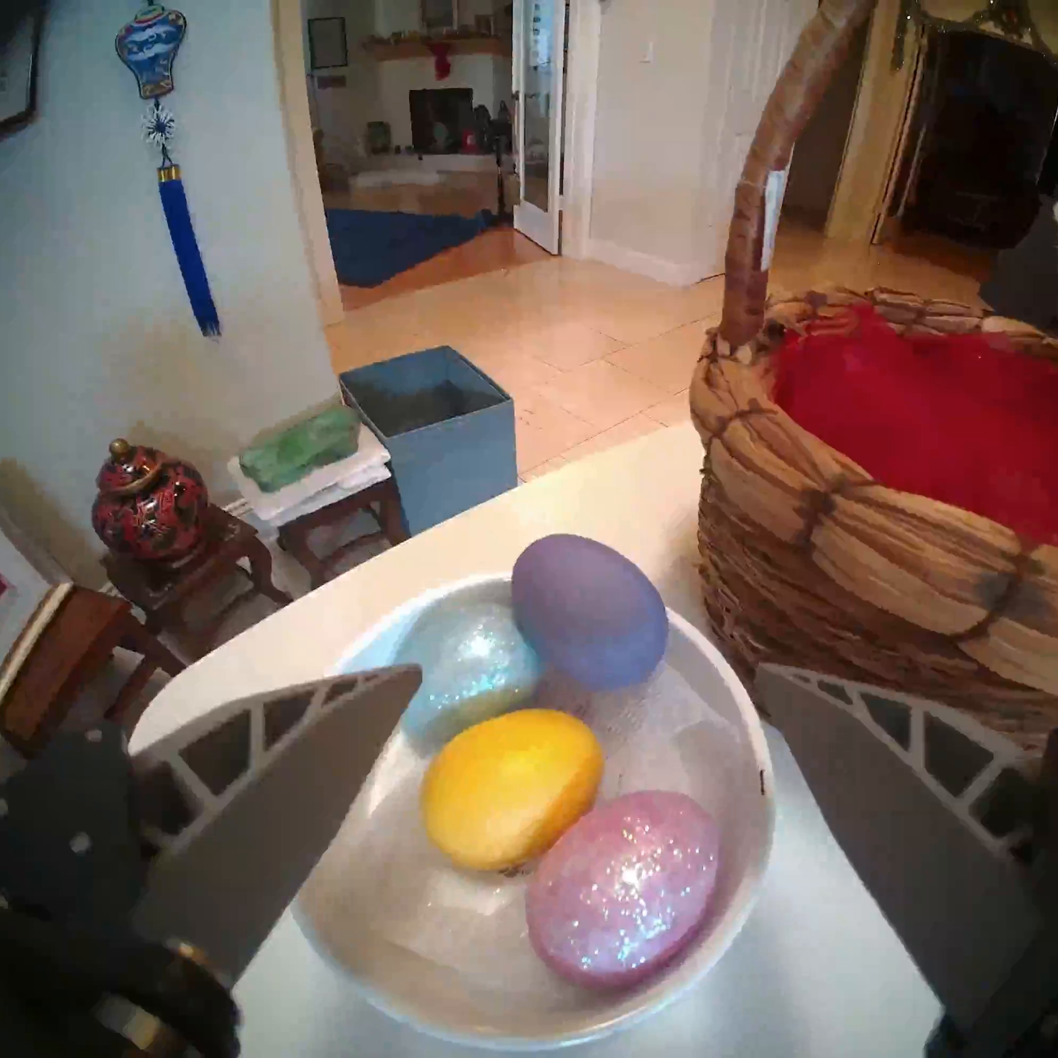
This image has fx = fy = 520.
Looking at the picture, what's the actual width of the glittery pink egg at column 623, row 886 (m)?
Around 0.055 meters.
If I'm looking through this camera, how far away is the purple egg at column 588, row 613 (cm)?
Around 14.5 centimeters.
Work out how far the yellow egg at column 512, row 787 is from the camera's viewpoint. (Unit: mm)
Around 133 millimeters.
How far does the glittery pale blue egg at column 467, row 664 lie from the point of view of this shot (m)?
Around 0.157 meters.
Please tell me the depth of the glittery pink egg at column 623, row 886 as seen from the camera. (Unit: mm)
Around 116 millimeters.
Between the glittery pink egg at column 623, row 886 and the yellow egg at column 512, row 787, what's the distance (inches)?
Around 1.5 inches.
